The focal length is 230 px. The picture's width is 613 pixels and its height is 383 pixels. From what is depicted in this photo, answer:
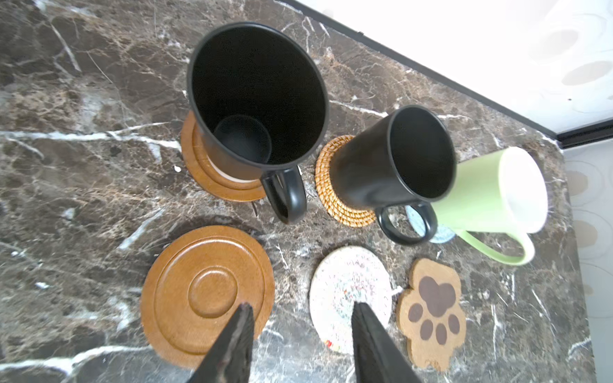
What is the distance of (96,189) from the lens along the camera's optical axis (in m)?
0.189

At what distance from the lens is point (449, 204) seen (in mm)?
276

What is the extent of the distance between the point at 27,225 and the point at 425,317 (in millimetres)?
399

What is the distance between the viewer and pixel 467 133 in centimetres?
40.1

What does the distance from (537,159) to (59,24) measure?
745 millimetres

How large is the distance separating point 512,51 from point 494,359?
0.445 m

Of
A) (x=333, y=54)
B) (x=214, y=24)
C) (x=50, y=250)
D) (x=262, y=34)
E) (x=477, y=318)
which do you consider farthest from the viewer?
(x=477, y=318)

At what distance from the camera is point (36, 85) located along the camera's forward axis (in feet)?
0.599

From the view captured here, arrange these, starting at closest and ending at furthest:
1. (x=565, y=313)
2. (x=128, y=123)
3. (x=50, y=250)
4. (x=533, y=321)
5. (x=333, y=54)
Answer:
1. (x=50, y=250)
2. (x=128, y=123)
3. (x=333, y=54)
4. (x=533, y=321)
5. (x=565, y=313)

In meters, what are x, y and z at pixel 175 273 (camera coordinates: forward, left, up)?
(0.196, 0.111, -0.064)

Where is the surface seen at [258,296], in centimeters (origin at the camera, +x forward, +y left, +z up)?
(21.9, 4.5, -9.1)

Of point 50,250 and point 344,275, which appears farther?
point 344,275

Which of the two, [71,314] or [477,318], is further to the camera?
[477,318]

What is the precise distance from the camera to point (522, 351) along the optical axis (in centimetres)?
37.5

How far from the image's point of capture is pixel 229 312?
0.684 ft

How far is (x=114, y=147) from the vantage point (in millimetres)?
198

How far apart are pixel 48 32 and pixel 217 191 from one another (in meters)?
0.187

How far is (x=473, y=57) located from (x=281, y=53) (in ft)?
1.327

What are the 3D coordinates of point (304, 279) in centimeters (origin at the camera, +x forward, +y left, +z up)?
(25.0, 0.2, -8.7)

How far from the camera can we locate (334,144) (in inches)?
11.15

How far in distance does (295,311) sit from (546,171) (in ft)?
1.916

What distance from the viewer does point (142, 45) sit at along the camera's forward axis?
21.8 centimetres

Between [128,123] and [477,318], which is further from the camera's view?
[477,318]
